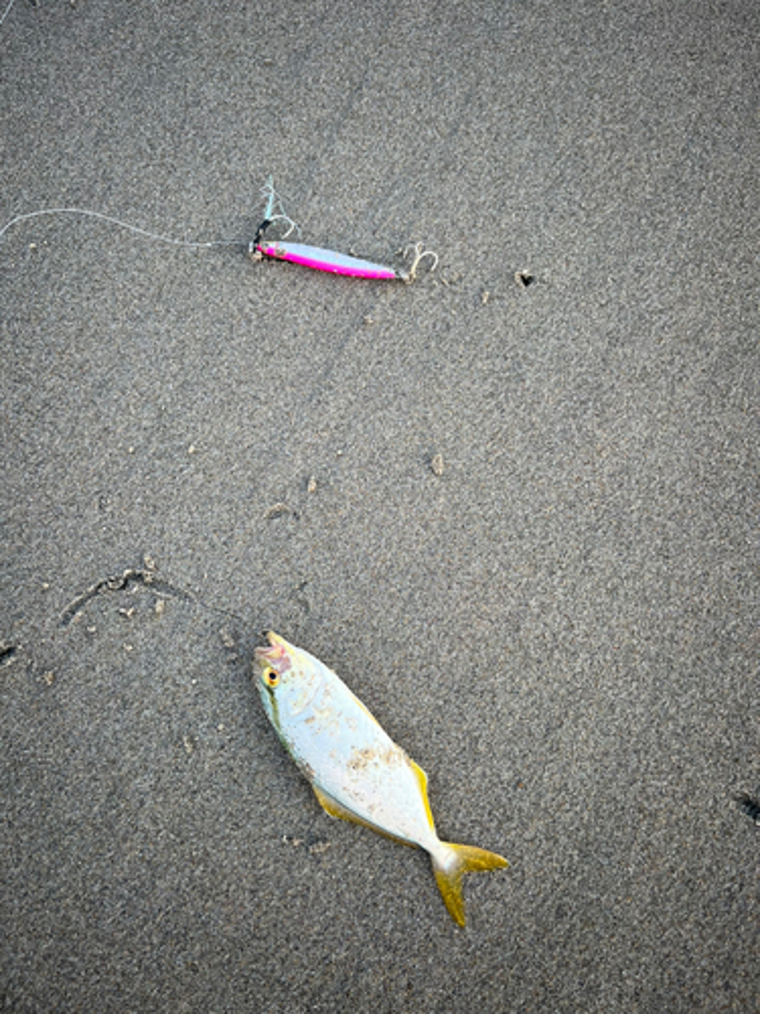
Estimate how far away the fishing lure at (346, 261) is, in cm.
47.4
